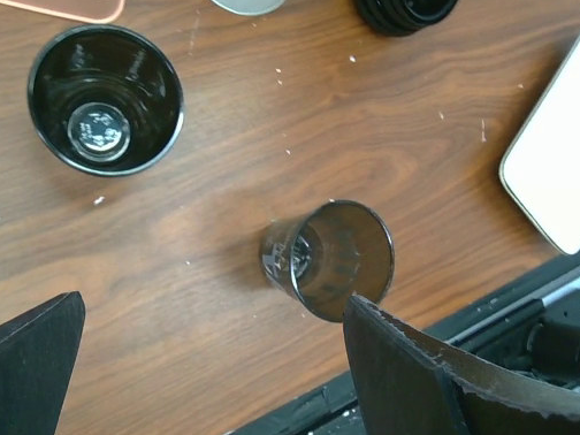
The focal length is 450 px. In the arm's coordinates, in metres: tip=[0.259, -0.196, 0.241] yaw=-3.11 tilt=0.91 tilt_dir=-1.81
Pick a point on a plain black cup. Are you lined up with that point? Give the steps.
Plain black cup: at (105, 100)
Going straight down, the gripper lands at: (130, 266)
Error right in the image ≈ -0.023 m
Error up in the image ≈ 0.129 m
Image right, in the arm's axes = (cos(yaw), sin(yaw)) = (cos(-3.11), sin(-3.11)) = (-1.000, -0.032)
Image up, in the arm's axes = (-sin(yaw), cos(yaw)) = (0.032, -1.000)
Move = error right * image right + error up * image up = -0.023 * (-1.000, -0.032) + 0.129 * (0.032, -1.000) = (0.027, -0.128) m
Target = tip + move = (0.259, -0.196) + (0.027, -0.128) = (0.286, -0.324) m
Distance to move = sqrt(0.027^2 + (-0.128)^2) = 0.131 m
Lined up (within 0.02 m)? 0.131 >= 0.02, so no
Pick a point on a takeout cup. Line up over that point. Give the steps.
Takeout cup: at (327, 261)
Going straight down, the gripper lands at: (130, 266)
Error right in the image ≈ 0.170 m
Error up in the image ≈ 0.003 m
Image right, in the arm's axes = (cos(yaw), sin(yaw)) = (cos(-3.11), sin(-3.11)) = (-1.000, -0.032)
Image up, in the arm's axes = (-sin(yaw), cos(yaw)) = (0.032, -1.000)
Move = error right * image right + error up * image up = 0.170 * (-1.000, -0.032) + 0.003 * (0.032, -1.000) = (-0.170, -0.008) m
Target = tip + move = (0.259, -0.196) + (-0.170, -0.008) = (0.089, -0.204) m
Distance to move = sqrt((-0.170)^2 + (-0.008)^2) = 0.170 m
Lined up to begin with (within 0.02 m)? 0.170 >= 0.02, so no
